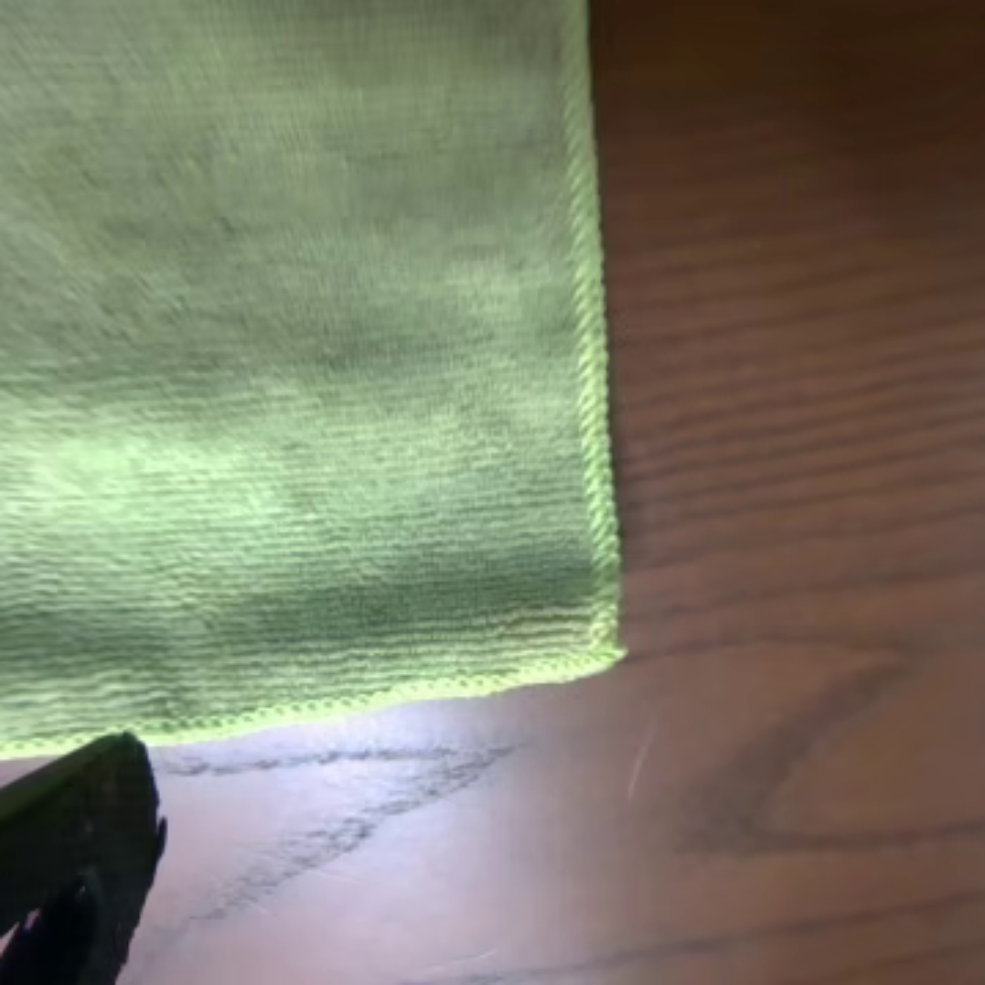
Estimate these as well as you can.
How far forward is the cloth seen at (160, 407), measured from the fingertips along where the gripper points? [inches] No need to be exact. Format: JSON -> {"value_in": 3}
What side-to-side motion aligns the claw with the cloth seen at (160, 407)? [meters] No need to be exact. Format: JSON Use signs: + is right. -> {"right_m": -0.07}
